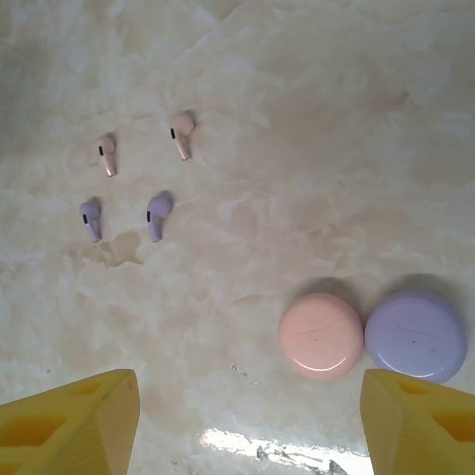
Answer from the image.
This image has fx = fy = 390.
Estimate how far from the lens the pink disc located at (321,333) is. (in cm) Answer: 21.3 cm.
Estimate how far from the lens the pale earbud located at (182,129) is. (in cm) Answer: 27.7 cm.
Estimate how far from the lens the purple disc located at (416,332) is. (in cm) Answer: 19.3 cm.
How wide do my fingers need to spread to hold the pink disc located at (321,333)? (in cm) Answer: 4.7 cm.
